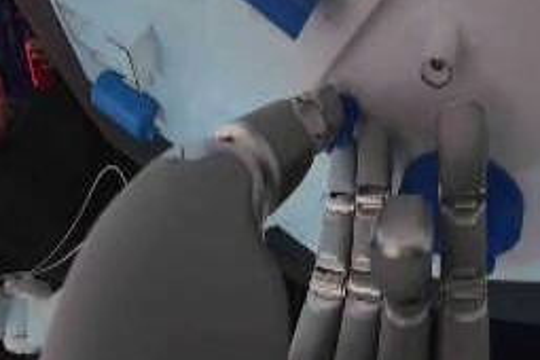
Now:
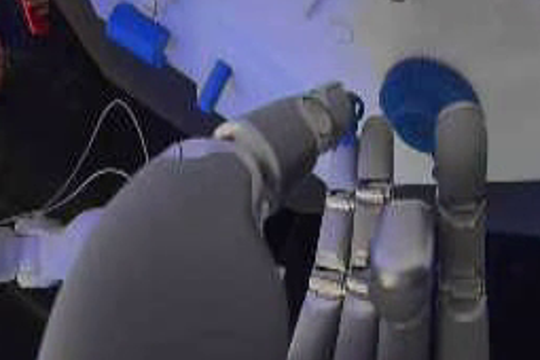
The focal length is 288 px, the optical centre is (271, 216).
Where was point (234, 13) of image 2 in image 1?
[222, 91]
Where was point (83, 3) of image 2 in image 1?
[73, 64]
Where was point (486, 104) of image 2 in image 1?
[530, 206]
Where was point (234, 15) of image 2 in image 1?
[222, 93]
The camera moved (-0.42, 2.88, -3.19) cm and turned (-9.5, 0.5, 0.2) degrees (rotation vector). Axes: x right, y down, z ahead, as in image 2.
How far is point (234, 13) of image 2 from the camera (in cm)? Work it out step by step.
Same point in image 1: (222, 91)
Lens distortion: too large to triangulate
Depth ≈ 18.2 cm
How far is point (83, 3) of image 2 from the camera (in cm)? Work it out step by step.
Same point in image 1: (73, 64)
Lens distortion: too large to triangulate
Depth ≈ 30.1 cm
